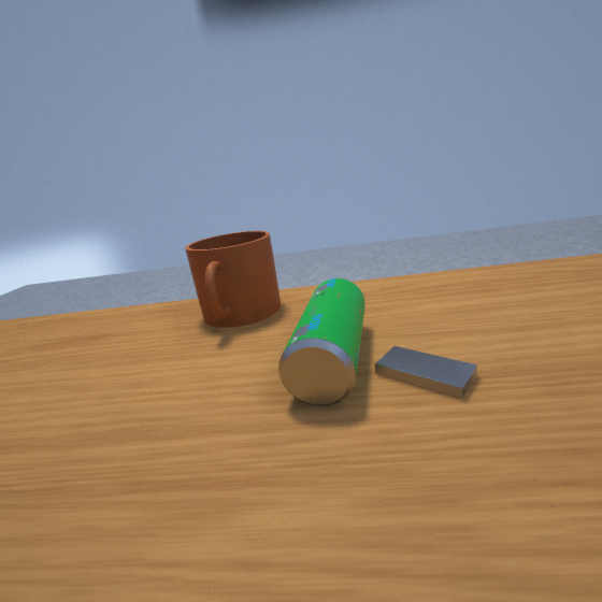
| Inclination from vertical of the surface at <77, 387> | 90° |
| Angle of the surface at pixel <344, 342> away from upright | 41° |
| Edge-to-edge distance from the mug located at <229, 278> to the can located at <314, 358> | 7.0 centimeters |
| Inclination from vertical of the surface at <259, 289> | 1° |
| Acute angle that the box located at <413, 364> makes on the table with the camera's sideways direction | 41° |
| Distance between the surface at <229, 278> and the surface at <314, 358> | 18.4 centimeters |
